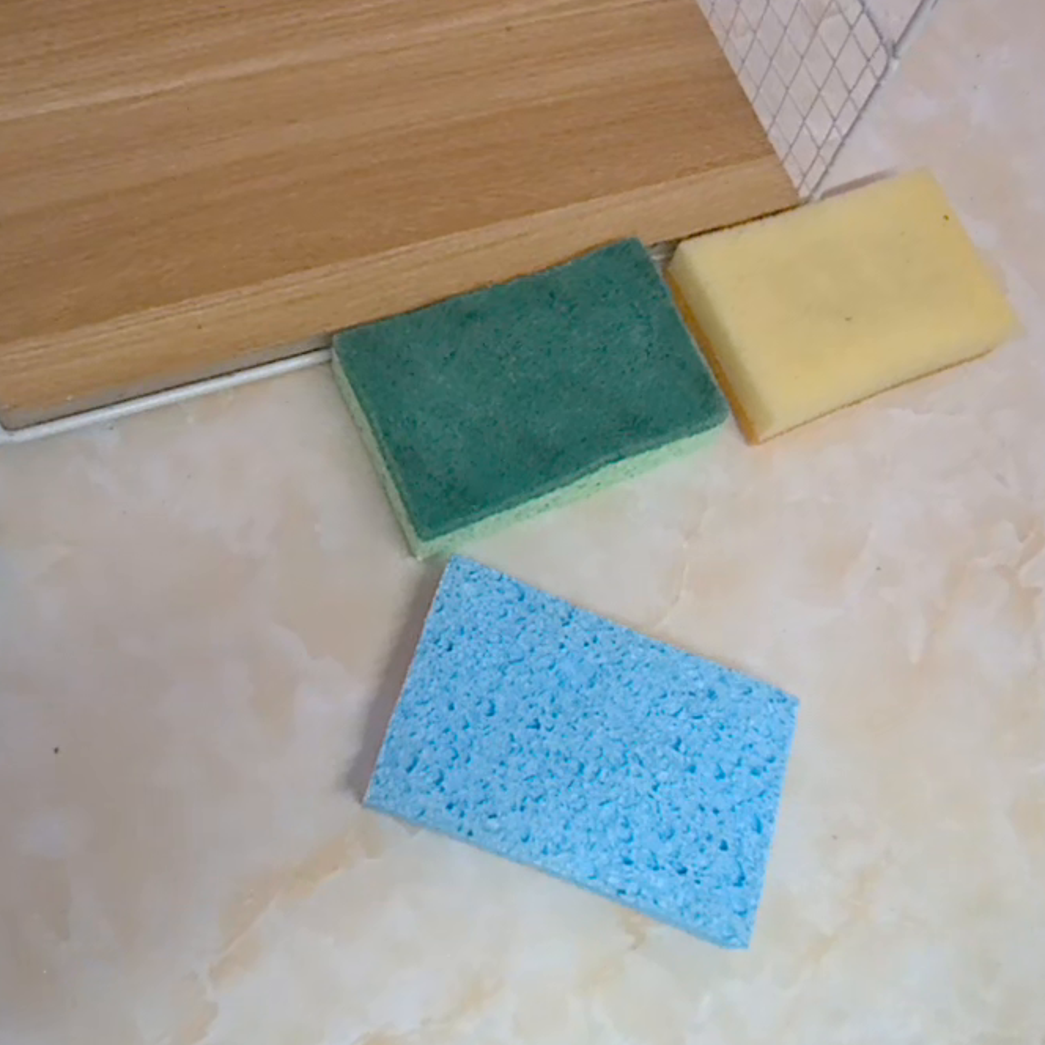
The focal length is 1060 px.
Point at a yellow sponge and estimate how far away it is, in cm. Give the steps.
Pixel: (849, 295)
Endpoints: (807, 207), (880, 391)
Size in the image = √((880 - 807)² + (391 - 207)²) = 198 px
Actual size ≈ 7.0 cm
Depth = focal length × actual size / size in the image = 1060 × 7.0 / 198 = 37.5 cm
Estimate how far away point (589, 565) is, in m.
0.35
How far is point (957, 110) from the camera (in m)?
0.45
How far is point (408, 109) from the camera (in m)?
0.38
